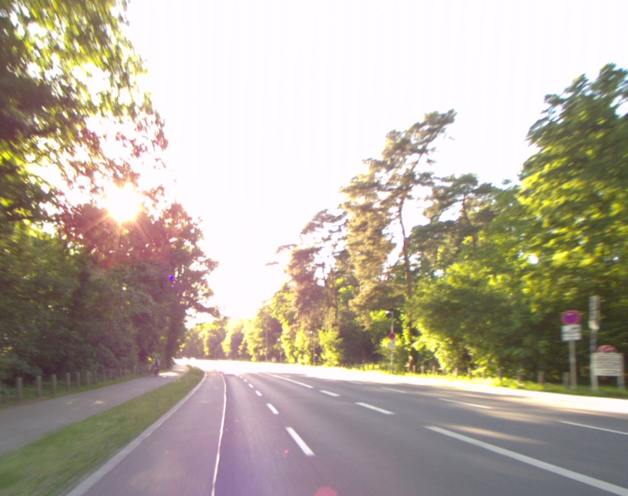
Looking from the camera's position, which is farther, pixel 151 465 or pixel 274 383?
pixel 274 383

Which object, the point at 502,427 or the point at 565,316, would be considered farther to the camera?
the point at 565,316

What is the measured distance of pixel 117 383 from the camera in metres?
26.8

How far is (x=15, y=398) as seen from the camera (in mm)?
15370

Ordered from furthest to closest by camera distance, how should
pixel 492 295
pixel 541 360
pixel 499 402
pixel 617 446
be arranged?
pixel 492 295, pixel 541 360, pixel 499 402, pixel 617 446

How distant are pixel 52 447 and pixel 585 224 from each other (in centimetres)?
2472

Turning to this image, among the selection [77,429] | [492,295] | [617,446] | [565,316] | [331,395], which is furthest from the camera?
[492,295]

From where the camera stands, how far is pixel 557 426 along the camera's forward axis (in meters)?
10.7

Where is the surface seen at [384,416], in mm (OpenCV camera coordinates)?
(1793, 4385, 12198)

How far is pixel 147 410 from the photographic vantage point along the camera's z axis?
13.7 m

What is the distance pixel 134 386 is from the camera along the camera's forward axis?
24537mm

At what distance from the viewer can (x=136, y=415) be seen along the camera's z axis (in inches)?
480

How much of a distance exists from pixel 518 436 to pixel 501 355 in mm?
19259

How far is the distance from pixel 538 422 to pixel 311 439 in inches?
220

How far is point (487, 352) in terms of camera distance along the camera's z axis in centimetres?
2826

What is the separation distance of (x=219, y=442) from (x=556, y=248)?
20764 millimetres

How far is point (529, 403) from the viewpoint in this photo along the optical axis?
15.6 meters

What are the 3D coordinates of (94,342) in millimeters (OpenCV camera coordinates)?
(-14327, 5830, 28301)

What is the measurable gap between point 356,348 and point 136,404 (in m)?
48.0

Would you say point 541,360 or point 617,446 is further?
point 541,360

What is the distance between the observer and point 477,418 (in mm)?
12094

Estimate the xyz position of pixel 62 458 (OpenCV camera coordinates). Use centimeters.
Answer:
(-423, 343, 683)

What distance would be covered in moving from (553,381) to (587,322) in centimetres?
399
